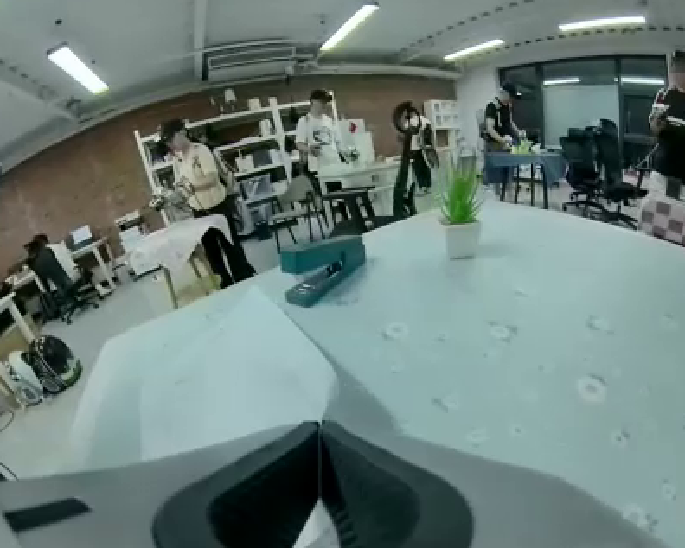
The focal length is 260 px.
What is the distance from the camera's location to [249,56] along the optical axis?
2.995m

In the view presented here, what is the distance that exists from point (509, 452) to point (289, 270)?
23.2 cm

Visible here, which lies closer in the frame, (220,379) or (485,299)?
(220,379)

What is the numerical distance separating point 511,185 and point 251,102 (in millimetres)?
3813

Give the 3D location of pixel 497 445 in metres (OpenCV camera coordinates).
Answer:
(0.085, 0.090, 0.113)

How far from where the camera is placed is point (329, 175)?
233.3 centimetres

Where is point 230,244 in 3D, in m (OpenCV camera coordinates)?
(-0.782, -0.216, 1.728)

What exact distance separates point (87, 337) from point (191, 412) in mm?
3142

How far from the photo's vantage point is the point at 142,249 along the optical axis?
4.152 ft

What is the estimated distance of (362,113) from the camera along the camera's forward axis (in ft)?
14.266

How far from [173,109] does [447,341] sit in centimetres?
488.1

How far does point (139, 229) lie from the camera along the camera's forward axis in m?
3.218

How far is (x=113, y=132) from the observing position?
9.720 ft

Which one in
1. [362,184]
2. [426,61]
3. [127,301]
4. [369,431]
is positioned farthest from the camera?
[426,61]

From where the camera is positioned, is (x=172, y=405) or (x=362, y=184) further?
(x=362, y=184)

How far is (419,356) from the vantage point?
0.608ft

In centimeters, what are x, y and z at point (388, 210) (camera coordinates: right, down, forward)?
(48.3, -67.3, 270.1)

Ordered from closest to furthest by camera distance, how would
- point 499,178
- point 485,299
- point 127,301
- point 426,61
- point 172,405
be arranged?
point 172,405 → point 485,299 → point 127,301 → point 499,178 → point 426,61

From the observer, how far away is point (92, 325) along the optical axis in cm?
215.8

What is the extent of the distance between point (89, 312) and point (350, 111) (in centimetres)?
518.1

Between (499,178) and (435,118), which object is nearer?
(499,178)

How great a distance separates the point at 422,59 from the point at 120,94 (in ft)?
17.775

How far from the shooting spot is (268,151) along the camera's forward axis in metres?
3.719
